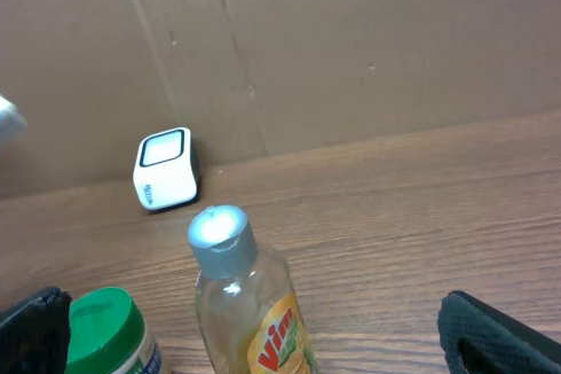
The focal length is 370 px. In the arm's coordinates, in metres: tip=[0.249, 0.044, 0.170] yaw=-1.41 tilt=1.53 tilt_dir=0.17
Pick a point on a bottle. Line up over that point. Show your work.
Bottle: pixel (249, 316)
Spot straight below the gripper: below the image
Offset right in the image ≈ -0.026 m
Offset up in the image ≈ 0.064 m
Image right, in the arm's axes = (cos(yaw), sin(yaw)) = (cos(-1.41), sin(-1.41)) = (0.160, -0.987)
Image up, in the arm's axes = (-sin(yaw), cos(yaw)) = (0.987, 0.160)
Move = offset right × image right + offset up × image up = -0.026 × (0.160, -0.987) + 0.064 × (0.987, 0.160) = (0.059, 0.036) m
Goal = tip + move = (0.249, 0.044) + (0.059, 0.036) = (0.308, 0.080) m
Length of the move = √(0.059² + 0.036²) = 0.069 m
Lined up already (within 0.02 m)? 0.069 ≥ 0.02, so no
